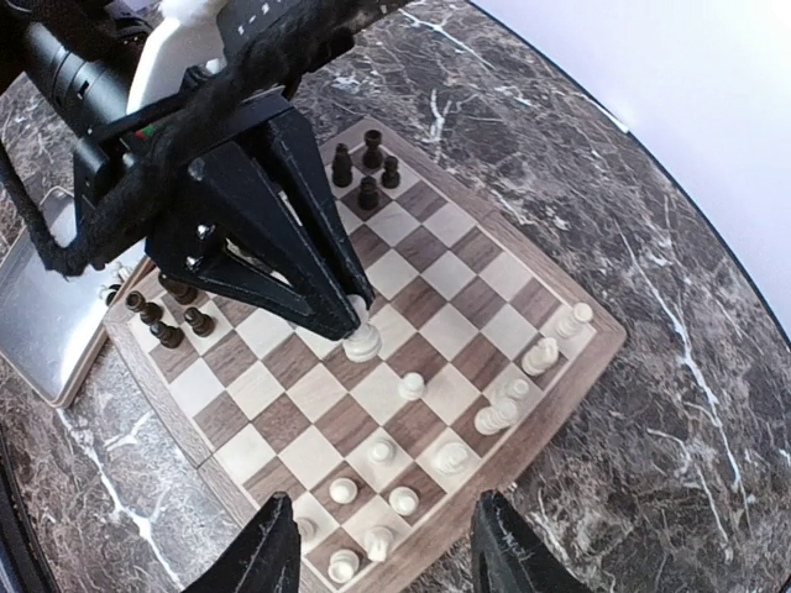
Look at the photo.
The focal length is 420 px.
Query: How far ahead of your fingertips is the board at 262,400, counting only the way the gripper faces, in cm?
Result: About 14.5 cm.
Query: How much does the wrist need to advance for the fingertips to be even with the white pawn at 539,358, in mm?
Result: Roughly 144 mm ahead of the tips.
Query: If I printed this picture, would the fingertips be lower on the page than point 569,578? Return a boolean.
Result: False.
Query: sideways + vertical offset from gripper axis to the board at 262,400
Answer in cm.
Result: It's 7.9 cm left and 8.6 cm down in the gripper's frame.
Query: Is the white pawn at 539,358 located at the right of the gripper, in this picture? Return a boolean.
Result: true
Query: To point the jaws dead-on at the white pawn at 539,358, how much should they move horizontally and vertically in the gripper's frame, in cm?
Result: It's 9.4 cm right and 5.2 cm down.
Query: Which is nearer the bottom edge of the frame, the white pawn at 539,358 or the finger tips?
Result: The finger tips are closer to the bottom edge than the white pawn at 539,358.
